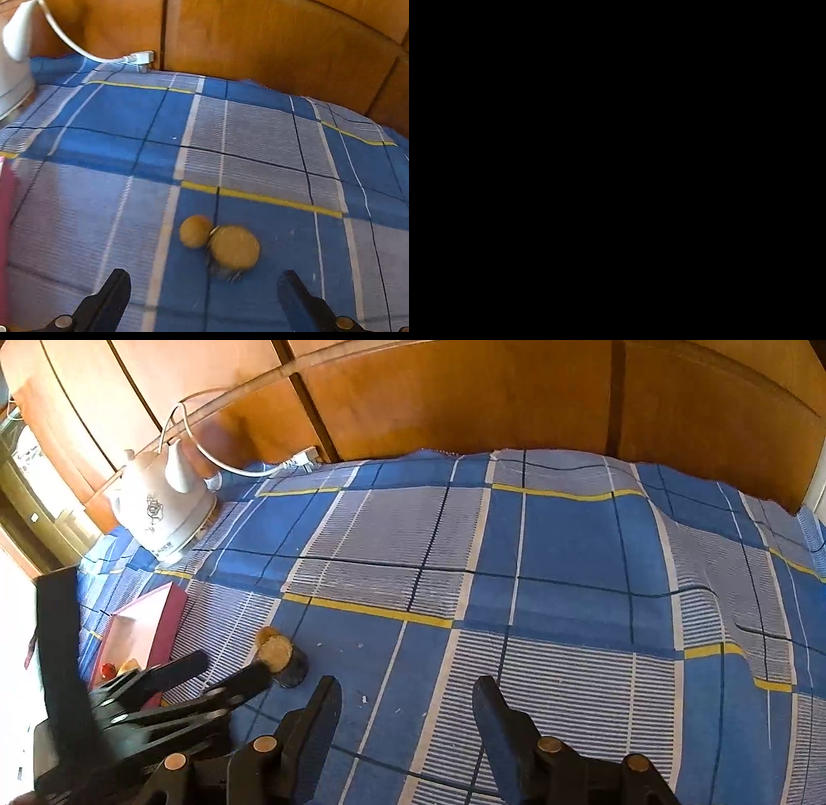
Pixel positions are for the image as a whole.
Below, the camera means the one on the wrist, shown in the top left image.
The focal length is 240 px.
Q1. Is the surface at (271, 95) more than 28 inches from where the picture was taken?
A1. No.

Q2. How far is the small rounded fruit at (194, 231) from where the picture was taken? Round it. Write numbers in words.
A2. Six inches.

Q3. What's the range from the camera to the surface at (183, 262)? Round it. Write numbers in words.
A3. Six inches.

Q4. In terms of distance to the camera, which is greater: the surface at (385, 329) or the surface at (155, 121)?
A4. The surface at (155, 121).

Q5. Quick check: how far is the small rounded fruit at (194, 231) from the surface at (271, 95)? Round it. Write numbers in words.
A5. Ten inches.

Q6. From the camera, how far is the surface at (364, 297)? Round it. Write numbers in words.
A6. Six inches.

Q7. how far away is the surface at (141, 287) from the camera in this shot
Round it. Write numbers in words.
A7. Six inches.

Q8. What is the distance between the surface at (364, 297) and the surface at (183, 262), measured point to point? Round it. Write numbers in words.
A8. Six inches.

